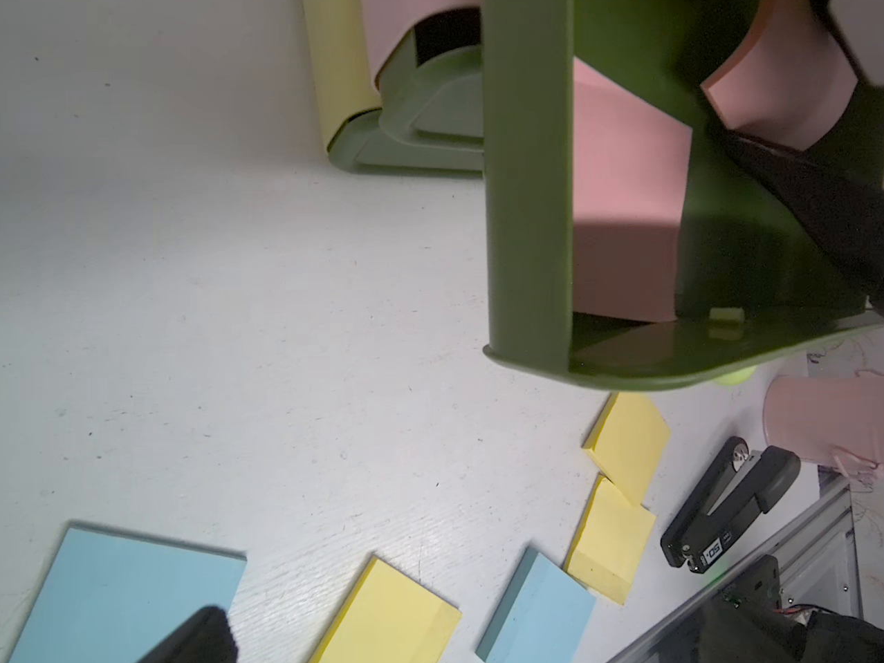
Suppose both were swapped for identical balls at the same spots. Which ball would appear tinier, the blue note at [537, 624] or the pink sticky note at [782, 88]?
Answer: the blue note
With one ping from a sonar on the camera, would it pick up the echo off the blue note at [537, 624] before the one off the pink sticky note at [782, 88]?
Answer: no
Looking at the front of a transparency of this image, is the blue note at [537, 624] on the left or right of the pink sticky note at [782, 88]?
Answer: left
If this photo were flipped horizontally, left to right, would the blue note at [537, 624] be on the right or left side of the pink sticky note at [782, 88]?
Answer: right
